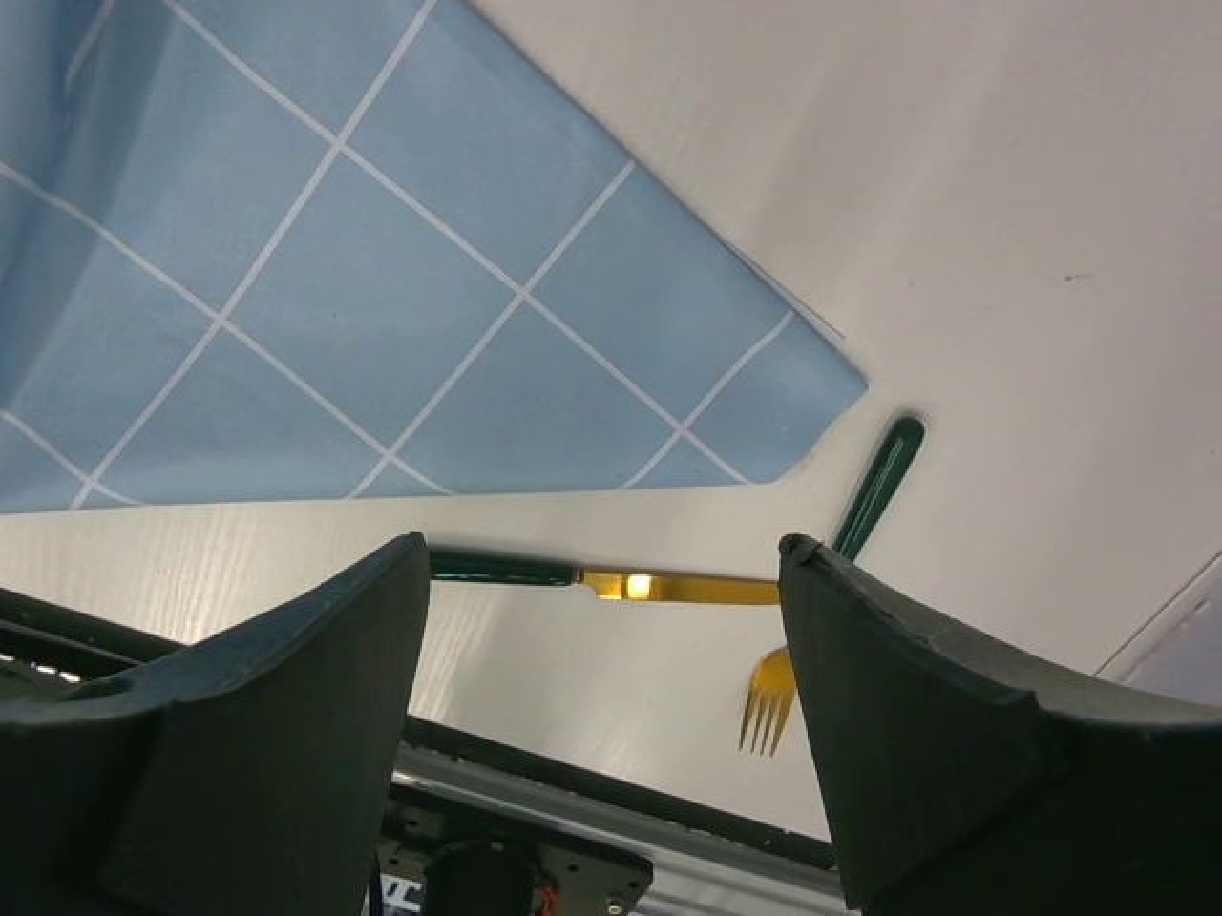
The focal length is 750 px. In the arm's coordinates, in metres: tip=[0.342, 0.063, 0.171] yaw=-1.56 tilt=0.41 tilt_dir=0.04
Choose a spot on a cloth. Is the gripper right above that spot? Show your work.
Cloth: pixel (325, 256)
Going straight down, the gripper lands at: (608, 315)
Gap right in the image ≈ -0.108 m
Gap up in the image ≈ 0.023 m
Image right, in the arm's axes = (cos(yaw), sin(yaw)) = (cos(-1.56), sin(-1.56)) = (0.011, -1.000)
Image up, in the arm's axes = (-sin(yaw), cos(yaw)) = (1.000, 0.011)
Move = gap right * image right + gap up * image up = -0.108 * (0.011, -1.000) + 0.023 * (1.000, 0.011) = (0.022, 0.108) m
New position = tip + move = (0.342, 0.063) + (0.022, 0.108) = (0.364, 0.171) m
Distance to move = sqrt(0.022^2 + 0.108^2) = 0.110 m
Lined up (within 0.02 m)? 0.110 >= 0.02, so no
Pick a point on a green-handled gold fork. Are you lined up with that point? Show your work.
Green-handled gold fork: pixel (774, 686)
Going straight down, the gripper lands at: (608, 315)
Gap right in the image ≈ 0.084 m
Gap up in the image ≈ -0.193 m
Image right, in the arm's axes = (cos(yaw), sin(yaw)) = (cos(-1.56), sin(-1.56)) = (0.011, -1.000)
Image up, in the arm's axes = (-sin(yaw), cos(yaw)) = (1.000, 0.011)
Move = gap right * image right + gap up * image up = 0.084 * (0.011, -1.000) + (-0.193) * (1.000, 0.011) = (-0.192, -0.086) m
New position = tip + move = (0.342, 0.063) + (-0.192, -0.086) = (0.150, -0.023) m
Distance to move = sqrt((-0.192)^2 + (-0.086)^2) = 0.210 m
Lined up (within 0.02 m)? 0.210 >= 0.02, so no
